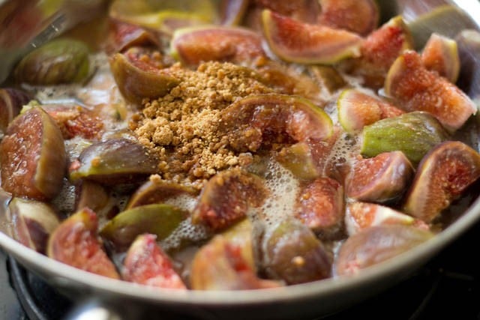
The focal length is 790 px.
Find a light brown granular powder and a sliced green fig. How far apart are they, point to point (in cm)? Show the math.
Light brown granular powder: pixel (195, 121), depth: about 31.9 cm
Sliced green fig: pixel (273, 121), depth: about 32.1 cm
Gap across the image: about 3.2 cm
Depth gap = 32.1 - 31.9 = 0.2 cm
Straight-line distance = sqrt(gap across the image^2 + depth gap^2) = sqrt(3.2^2 + 0.2^2) = 3.2 cm
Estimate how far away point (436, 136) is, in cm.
31.1
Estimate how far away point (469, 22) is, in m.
0.34
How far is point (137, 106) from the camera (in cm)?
33.7
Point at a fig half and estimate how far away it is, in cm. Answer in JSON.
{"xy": [307, 40], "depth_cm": 36.6}
